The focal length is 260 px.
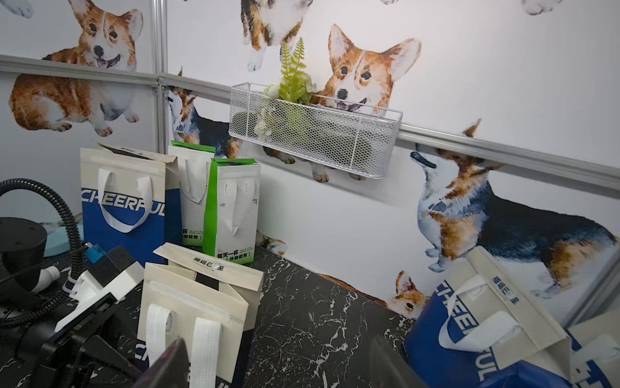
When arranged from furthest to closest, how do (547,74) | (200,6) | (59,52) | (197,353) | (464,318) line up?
1. (200,6)
2. (59,52)
3. (547,74)
4. (464,318)
5. (197,353)

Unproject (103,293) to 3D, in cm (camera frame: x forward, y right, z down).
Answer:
(24.3, -21.8, 9.8)

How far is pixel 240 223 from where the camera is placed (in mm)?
628

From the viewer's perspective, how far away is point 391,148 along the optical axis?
1.773ft

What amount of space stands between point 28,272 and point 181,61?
2.475 ft

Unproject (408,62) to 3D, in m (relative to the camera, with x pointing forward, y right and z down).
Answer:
(0.590, 0.205, -0.261)

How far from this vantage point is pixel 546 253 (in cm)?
58.1

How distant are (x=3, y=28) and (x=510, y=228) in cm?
114.3

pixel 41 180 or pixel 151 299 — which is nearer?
pixel 151 299

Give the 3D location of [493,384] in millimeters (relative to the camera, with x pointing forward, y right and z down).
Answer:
(379, 251, 247)

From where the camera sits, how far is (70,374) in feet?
0.734

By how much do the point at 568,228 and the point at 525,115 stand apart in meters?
0.222

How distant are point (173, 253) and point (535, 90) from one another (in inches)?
26.00

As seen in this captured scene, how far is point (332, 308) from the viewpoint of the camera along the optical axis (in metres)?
0.637

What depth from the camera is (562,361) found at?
0.362 meters

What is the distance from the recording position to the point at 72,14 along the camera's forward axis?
585 mm

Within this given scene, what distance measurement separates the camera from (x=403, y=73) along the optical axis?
59.7 centimetres

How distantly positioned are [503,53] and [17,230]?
2.547ft

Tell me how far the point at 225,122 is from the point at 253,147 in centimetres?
12.6

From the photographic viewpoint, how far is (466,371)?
40.6cm

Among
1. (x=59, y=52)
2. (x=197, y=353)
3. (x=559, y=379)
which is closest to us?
(x=197, y=353)

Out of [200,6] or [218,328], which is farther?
[200,6]

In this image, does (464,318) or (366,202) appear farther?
(366,202)
